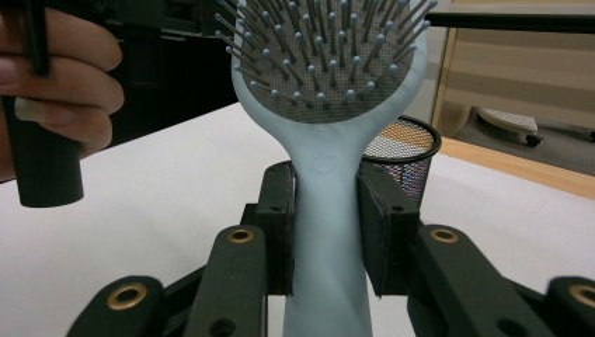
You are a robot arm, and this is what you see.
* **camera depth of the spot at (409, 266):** 7.2 cm
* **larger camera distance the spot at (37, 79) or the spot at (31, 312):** the spot at (31, 312)
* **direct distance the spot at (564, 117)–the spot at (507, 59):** 29.7 cm
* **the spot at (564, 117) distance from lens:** 112.5 cm
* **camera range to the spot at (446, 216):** 30.7 cm
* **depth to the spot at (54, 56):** 13.5 cm
